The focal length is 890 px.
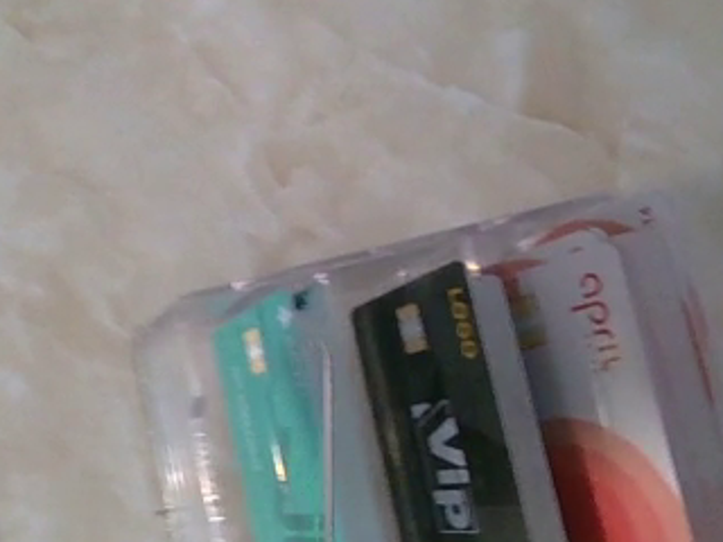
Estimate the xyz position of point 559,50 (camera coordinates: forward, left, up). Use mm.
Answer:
(272, -59, 66)

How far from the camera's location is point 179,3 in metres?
0.264

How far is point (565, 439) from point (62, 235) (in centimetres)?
14.8

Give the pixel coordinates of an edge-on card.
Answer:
(330, 486)

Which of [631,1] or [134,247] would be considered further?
[631,1]

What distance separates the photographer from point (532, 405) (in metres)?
0.184

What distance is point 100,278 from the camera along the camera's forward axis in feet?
0.810

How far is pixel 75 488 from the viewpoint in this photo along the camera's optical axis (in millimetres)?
236

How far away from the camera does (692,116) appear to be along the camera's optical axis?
0.892ft

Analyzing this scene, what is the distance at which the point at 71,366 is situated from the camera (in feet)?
0.793

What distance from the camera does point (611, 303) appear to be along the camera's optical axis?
0.580 feet

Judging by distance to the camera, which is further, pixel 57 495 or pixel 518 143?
pixel 518 143

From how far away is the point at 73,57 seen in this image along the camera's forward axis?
258 mm

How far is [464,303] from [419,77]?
0.101m

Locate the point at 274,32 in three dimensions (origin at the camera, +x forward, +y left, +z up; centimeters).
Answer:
(26.5, 2.6, 7.1)

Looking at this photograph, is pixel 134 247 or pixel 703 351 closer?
pixel 703 351

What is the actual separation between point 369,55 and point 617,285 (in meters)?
0.122

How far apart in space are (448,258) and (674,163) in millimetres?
109
